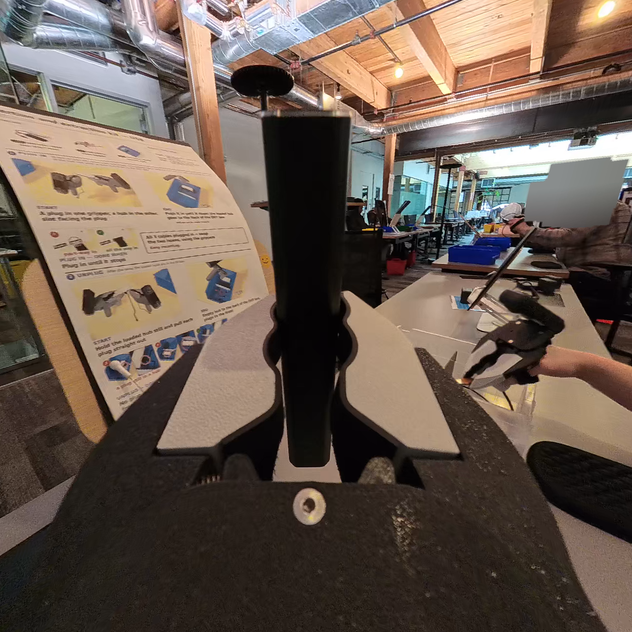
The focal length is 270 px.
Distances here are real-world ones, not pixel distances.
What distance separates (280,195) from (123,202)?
1.254ft

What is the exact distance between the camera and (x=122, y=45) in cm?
261.4

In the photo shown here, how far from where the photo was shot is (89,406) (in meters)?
0.292

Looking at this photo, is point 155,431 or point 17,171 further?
point 17,171

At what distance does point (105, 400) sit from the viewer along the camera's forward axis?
0.302 metres

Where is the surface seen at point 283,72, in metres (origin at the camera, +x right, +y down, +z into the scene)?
(-0.198, -1.482, 1.652)

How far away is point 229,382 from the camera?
3.09 inches

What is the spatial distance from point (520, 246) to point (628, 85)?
5608mm

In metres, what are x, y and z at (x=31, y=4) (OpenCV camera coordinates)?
(-1.951, -2.138, 1.840)

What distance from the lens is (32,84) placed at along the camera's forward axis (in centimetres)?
273.7

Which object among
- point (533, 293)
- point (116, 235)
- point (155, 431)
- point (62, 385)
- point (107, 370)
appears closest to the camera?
point (155, 431)

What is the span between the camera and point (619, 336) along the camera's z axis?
245.8 centimetres

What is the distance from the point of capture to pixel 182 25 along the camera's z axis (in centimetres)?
236.4

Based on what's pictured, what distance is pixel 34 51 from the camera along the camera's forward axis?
2.468 meters

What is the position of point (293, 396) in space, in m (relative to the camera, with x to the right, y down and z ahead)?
(-0.010, 0.035, 0.119)

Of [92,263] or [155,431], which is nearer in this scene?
[155,431]

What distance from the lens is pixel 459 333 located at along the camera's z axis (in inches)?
38.37

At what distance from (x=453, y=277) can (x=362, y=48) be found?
4.485 m

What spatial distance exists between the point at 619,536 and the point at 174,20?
4241 millimetres

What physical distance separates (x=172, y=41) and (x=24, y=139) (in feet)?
10.779

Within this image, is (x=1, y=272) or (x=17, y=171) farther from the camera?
(x=1, y=272)

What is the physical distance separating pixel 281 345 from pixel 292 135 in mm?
71

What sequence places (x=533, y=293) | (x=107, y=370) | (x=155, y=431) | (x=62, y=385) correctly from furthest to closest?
(x=533, y=293) > (x=107, y=370) > (x=62, y=385) > (x=155, y=431)
